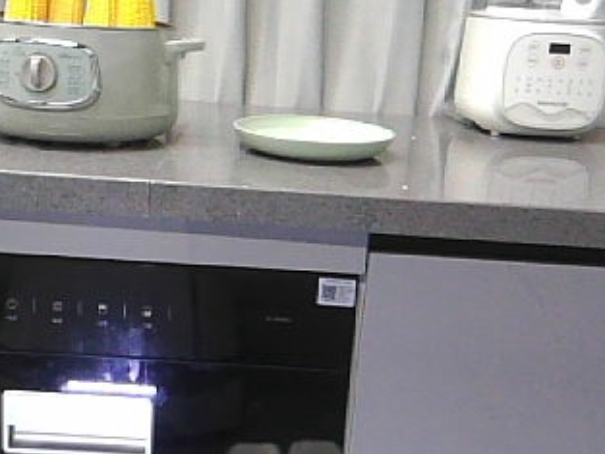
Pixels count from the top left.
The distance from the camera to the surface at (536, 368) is 102.7 cm.
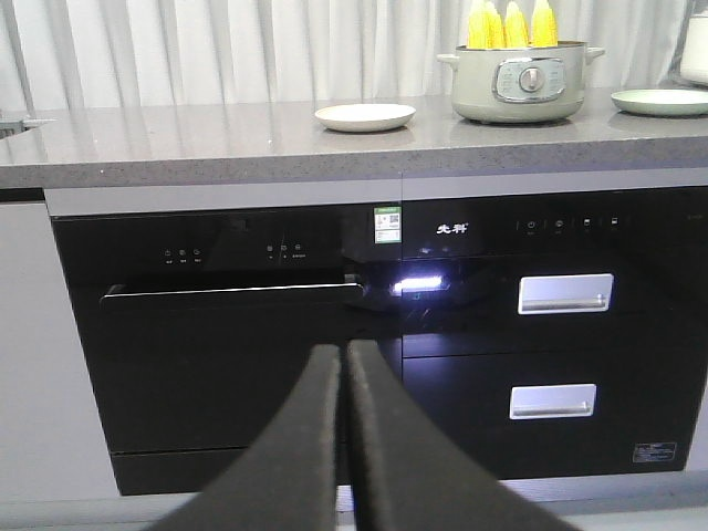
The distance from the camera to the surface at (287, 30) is 138.9 cm.
